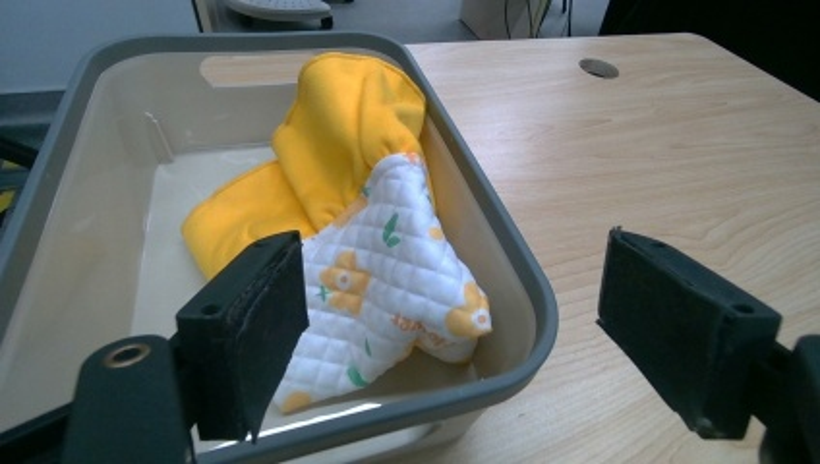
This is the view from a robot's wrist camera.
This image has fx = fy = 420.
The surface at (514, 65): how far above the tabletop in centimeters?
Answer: It's 0.0 cm up.
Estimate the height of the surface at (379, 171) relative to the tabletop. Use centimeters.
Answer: It's 9.0 cm up.
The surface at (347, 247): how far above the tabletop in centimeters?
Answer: Its height is 5.6 cm.
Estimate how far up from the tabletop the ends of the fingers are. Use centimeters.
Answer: The tips are 13.1 cm up.
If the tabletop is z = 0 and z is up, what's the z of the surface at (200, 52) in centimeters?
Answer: It's 7.9 cm up.
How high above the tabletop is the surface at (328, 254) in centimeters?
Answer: Its height is 5.0 cm.
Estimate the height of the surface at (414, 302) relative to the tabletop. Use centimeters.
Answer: Its height is 7.1 cm.
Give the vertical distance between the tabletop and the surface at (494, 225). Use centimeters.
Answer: Its height is 8.3 cm.
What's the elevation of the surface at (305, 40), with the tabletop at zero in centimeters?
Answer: It's 8.5 cm up.
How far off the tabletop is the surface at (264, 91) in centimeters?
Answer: Its height is 4.8 cm.
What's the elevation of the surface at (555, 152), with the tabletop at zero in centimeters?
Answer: Its height is 0.0 cm.
